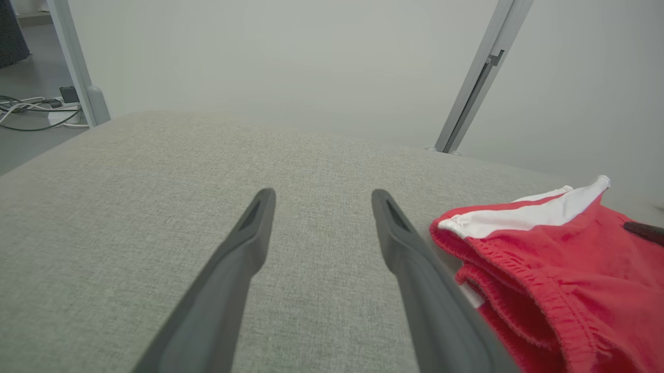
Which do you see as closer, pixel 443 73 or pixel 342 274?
pixel 342 274

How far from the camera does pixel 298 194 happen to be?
0.827 feet

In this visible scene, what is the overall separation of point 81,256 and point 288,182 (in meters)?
0.170

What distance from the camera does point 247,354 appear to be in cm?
14.0

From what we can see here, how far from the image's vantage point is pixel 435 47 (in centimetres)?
56.5

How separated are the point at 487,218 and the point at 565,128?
2.173 feet

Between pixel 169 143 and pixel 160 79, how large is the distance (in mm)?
512

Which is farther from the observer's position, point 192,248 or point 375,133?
point 375,133

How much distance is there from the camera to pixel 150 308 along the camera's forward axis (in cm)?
15.1

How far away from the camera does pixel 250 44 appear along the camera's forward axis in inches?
23.75

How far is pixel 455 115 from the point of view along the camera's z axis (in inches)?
25.72

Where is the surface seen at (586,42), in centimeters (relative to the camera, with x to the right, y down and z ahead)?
(55.8, -29.8, 52.7)

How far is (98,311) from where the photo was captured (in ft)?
0.474

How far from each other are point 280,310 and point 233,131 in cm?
27.2

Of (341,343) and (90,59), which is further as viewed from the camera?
(90,59)

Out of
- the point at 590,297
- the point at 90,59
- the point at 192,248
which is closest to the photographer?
the point at 590,297

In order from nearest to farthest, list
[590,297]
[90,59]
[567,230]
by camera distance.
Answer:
[590,297], [567,230], [90,59]

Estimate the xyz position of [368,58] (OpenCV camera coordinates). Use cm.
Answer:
(8.6, -28.0, 59.4)

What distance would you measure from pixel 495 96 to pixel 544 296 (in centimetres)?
62.1

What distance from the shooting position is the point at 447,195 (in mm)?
288

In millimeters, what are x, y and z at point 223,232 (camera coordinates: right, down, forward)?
(-87, 44, 203)

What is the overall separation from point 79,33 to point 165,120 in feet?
1.876

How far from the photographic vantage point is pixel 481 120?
25.79 inches
